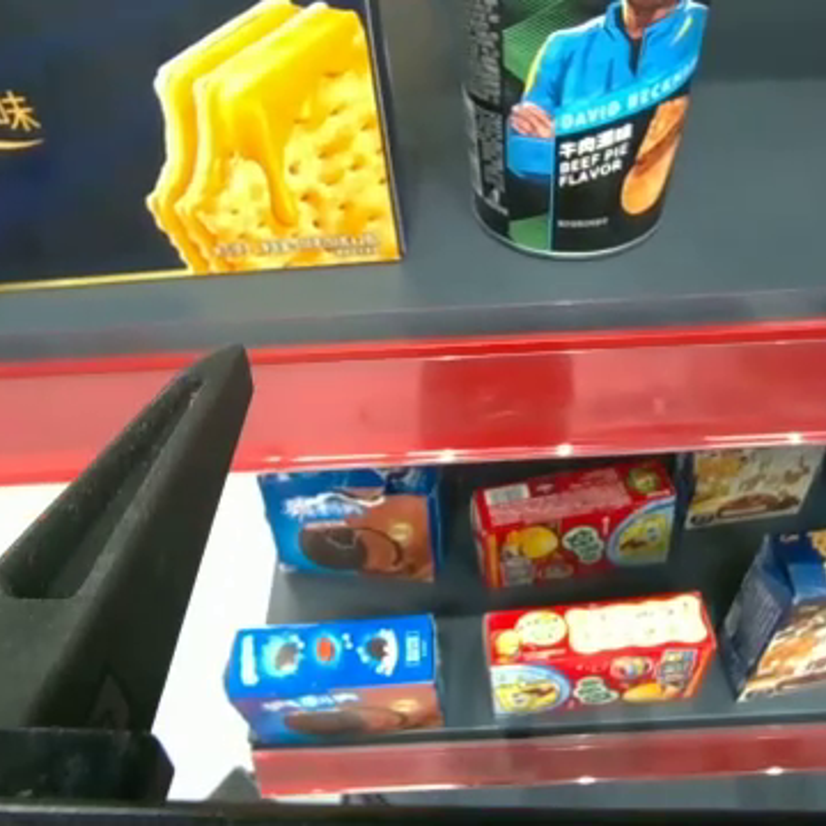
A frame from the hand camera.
how big is the red can at (590,655) lengthwise It's 16.0 cm long.
How far from the camera would you say the red can at (590,655) is? I'd say 52.6 cm.
